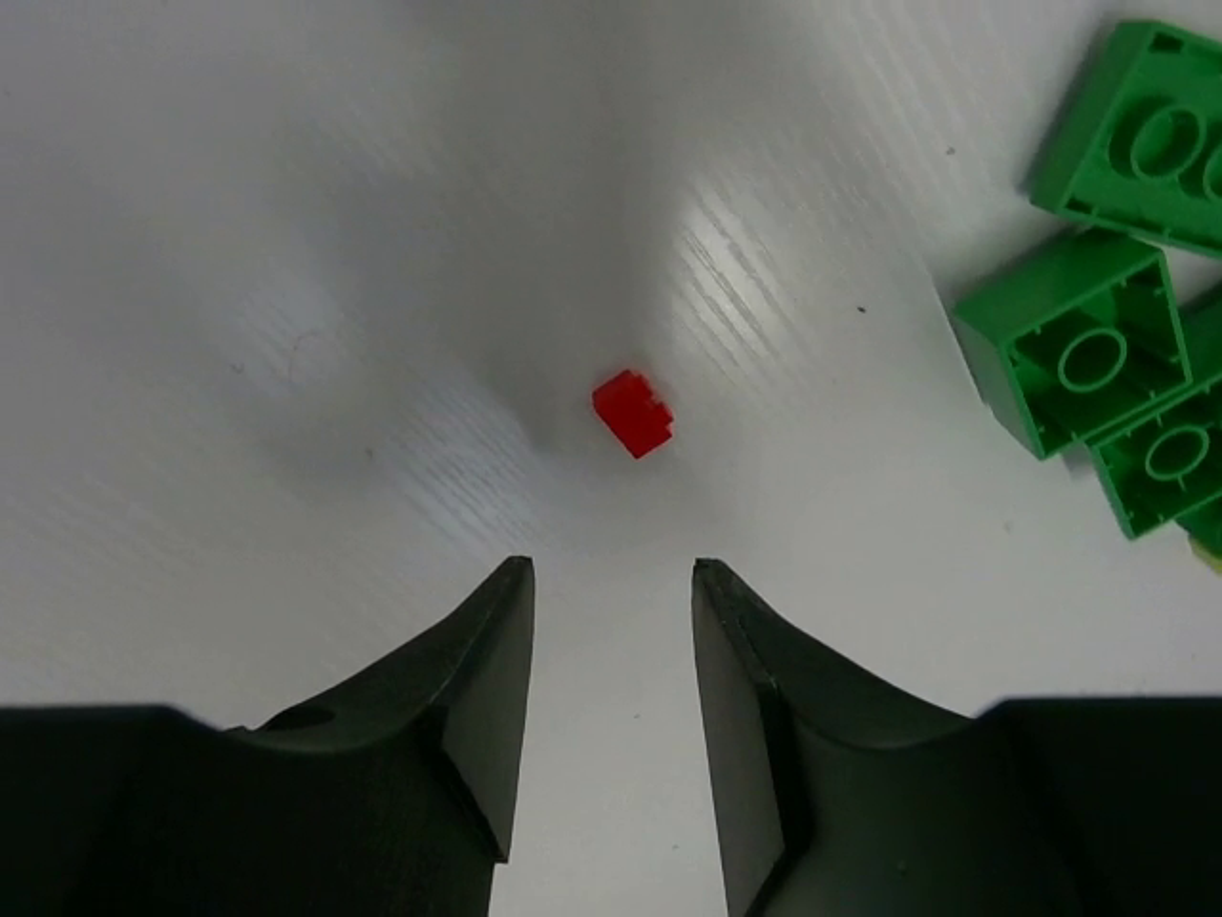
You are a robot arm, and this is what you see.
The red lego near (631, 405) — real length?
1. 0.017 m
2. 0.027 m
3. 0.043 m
1
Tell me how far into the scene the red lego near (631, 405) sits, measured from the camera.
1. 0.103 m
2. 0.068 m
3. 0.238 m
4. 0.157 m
4
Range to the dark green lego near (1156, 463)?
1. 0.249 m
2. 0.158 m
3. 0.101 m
2
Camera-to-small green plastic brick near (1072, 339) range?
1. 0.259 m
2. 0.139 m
2
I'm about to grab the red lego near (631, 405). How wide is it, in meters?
0.012 m
